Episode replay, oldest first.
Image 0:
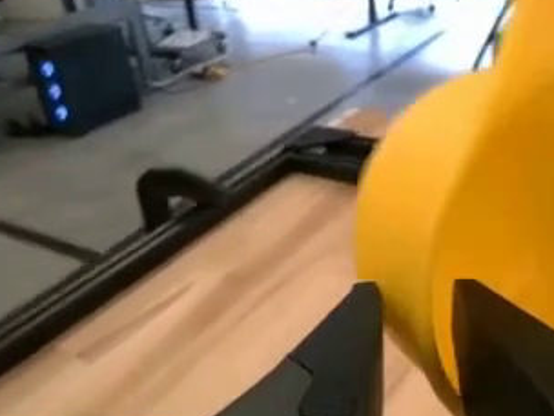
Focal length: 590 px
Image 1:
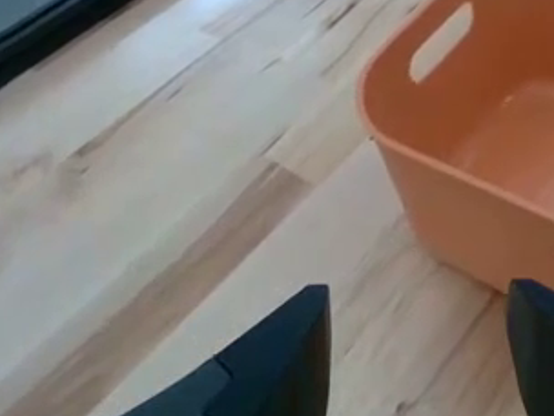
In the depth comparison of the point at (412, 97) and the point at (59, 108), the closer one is the point at (412, 97).
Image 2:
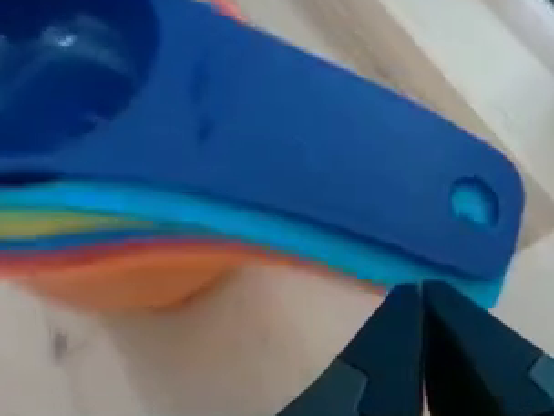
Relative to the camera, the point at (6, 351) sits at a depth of 17.5 cm.
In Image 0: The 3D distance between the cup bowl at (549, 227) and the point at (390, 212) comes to 4.4 cm.
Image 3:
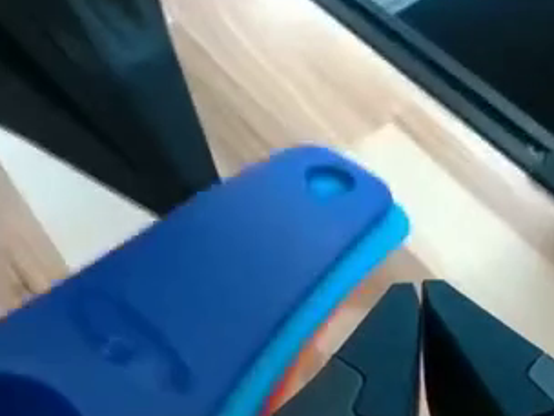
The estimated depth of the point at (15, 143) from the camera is 23.1 cm.
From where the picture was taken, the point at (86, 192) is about 21.6 cm away.
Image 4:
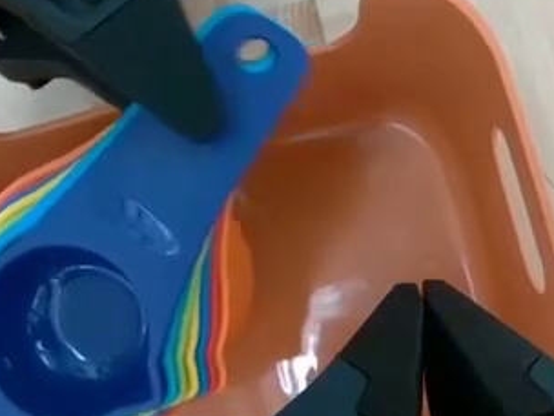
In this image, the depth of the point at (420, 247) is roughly 22.3 cm.
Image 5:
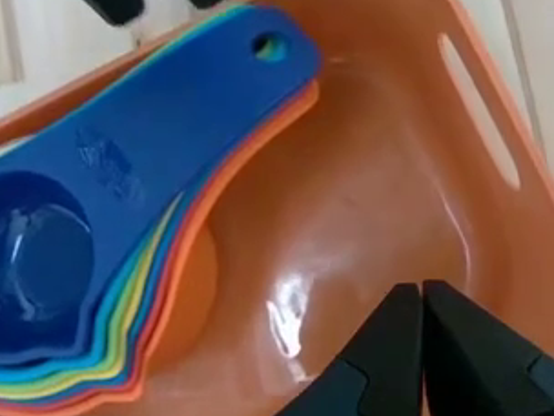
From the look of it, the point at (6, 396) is 17.7 cm from the camera.
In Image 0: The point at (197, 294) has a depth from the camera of 50.4 cm.
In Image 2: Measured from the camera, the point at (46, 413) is 16.7 cm away.
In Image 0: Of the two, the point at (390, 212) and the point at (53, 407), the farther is the point at (53, 407).
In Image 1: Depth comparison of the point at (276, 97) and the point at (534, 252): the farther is the point at (276, 97).
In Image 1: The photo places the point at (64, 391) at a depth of 26.4 cm.
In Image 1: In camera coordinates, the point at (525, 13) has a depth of 26.3 cm.
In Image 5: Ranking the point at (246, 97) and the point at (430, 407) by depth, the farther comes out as the point at (246, 97).
